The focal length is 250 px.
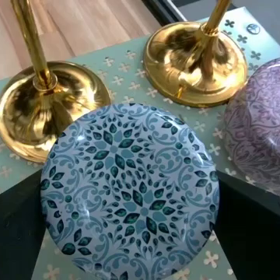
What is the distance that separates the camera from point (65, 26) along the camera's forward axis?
35.4 cm

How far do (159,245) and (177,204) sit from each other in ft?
0.044

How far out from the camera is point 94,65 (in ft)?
0.541

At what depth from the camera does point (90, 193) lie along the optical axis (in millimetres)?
82

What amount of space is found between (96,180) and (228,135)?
3.10 inches

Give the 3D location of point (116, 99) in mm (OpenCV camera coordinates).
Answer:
(-15, -25, 156)

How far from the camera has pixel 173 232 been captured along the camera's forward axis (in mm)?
80

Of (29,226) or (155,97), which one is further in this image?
(155,97)

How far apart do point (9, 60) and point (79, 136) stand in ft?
0.963

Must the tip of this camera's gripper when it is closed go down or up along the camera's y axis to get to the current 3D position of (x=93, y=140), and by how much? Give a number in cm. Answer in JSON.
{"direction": "up", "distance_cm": 1.8}

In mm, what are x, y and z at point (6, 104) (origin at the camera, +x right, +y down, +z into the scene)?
(-75, -20, 135)

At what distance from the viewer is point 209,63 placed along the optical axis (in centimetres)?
15.8

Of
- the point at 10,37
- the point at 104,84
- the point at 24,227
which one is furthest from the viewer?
the point at 10,37

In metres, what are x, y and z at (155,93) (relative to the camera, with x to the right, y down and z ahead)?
(0.009, -0.029, 0.162)

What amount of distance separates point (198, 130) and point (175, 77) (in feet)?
0.112

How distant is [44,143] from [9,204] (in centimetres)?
6.6

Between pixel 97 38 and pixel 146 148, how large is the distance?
307 mm

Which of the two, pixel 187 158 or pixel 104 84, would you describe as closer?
pixel 187 158

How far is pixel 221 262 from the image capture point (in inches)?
4.92

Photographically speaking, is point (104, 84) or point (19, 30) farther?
point (19, 30)

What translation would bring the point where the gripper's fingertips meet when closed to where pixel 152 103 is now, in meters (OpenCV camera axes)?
(0.011, -0.041, 0.049)

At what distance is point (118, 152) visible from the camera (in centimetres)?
8.7

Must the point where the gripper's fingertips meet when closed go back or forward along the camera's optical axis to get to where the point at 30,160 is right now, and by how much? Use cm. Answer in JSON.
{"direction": "forward", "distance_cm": 2.2}

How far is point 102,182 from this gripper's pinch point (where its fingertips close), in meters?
0.028

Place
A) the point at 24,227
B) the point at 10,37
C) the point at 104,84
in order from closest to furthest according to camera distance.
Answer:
the point at 24,227 → the point at 104,84 → the point at 10,37

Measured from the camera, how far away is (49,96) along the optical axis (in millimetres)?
126

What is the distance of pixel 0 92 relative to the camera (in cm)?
14.3
